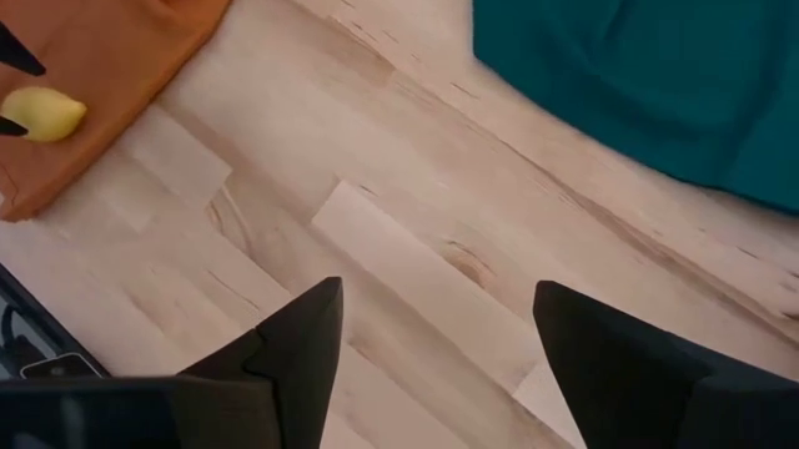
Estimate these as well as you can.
(1) how much left or right till im lined up with the orange cloth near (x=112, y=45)
Measure in millimetres. Positive means right.
Solution: -256
(2) how far do the fingers have to go forward to get to the orange cloth
Measure in millimetres.
Solution: 284
(3) Would the gripper still be short of the yellow lemon after advancing 380 mm in the direction it points? Return a boolean.
Solution: False
(4) What's the left-right separation from the fingertips to the yellow lemon in millimetres? Count right as positive.
Solution: -295
(5) How far should the fingers shift up or down, in the wrist frame, to be in line with the orange cloth in millimetres? Positive means down.
Solution: -82
